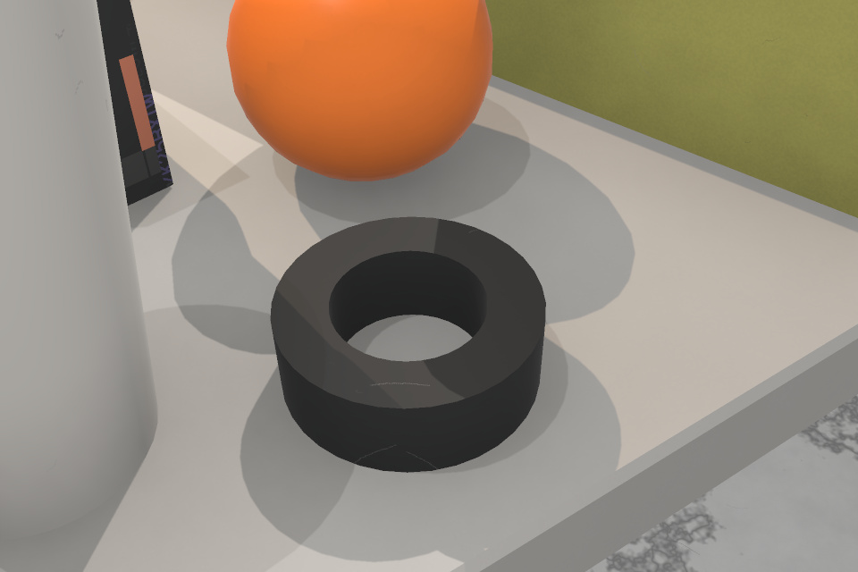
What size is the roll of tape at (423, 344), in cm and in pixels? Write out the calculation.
True size ~ 5.2 cm
Endpoints: (272, 335), (542, 352)
Size in the image = sqrt((542 - 272)**2 + (352 - 335)**2) = 271 px
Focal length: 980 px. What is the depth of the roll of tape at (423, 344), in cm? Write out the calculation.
Distance from the camera = focal length * true size / size in the image = 980 * 5.2 / 271 = 18.8 cm
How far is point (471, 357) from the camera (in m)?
0.186
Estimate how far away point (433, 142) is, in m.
0.235
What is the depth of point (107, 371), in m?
0.168
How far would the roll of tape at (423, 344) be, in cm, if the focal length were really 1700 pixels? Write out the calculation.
Distance from the camera = focal length * true size / size in the image = 1700 * 5.2 / 271 = 32.6 cm
